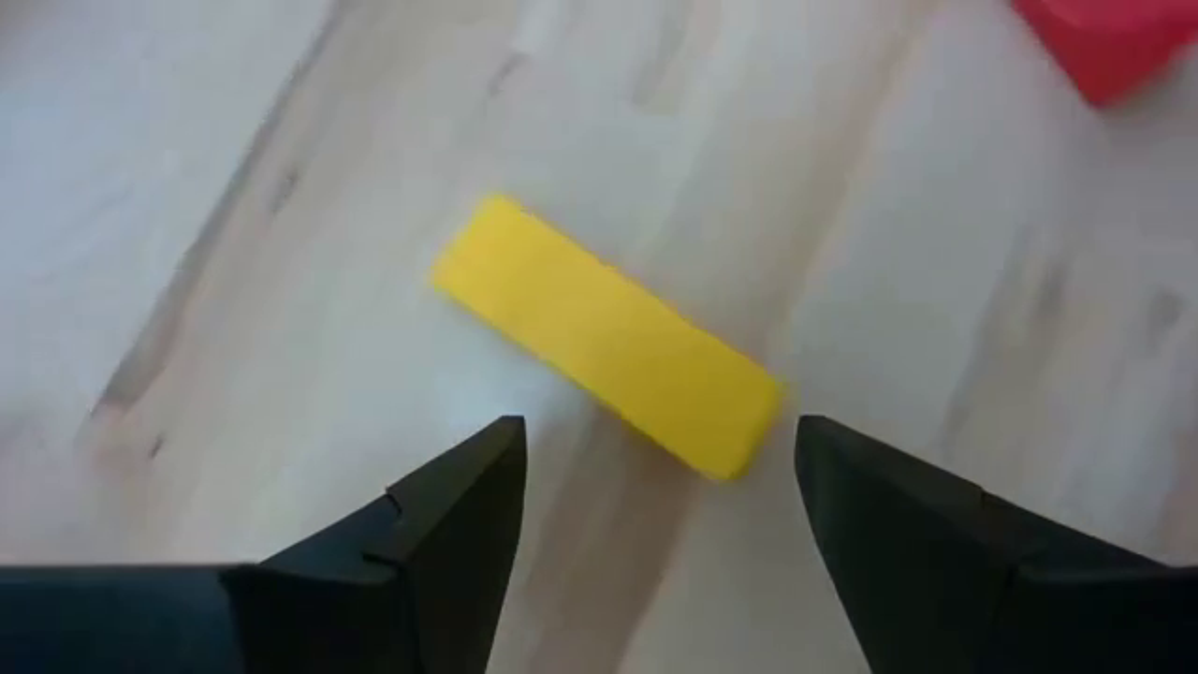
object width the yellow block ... 2.4 centimetres
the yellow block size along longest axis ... 7.7 centimetres
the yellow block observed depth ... 12.3 centimetres
